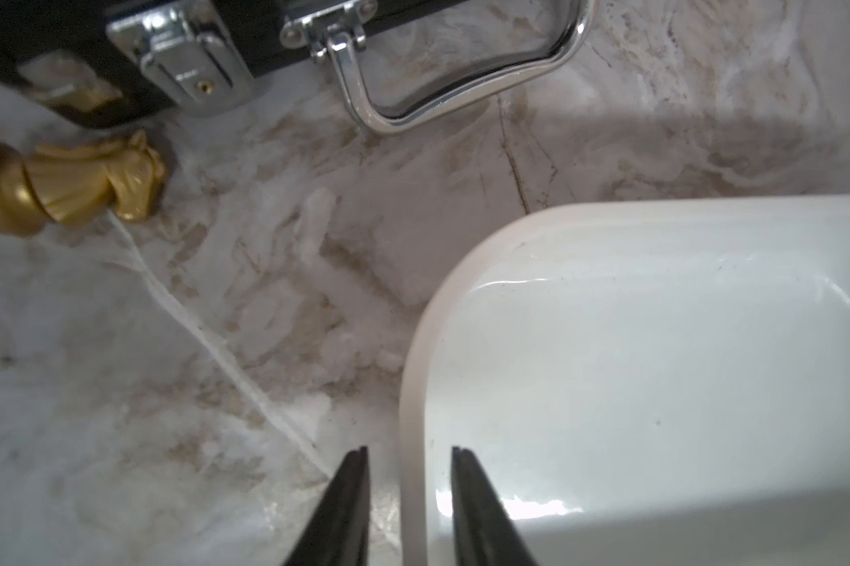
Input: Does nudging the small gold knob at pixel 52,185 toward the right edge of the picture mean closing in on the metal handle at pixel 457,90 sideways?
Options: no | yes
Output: yes
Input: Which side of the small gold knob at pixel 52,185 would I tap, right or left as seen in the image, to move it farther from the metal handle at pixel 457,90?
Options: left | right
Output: right
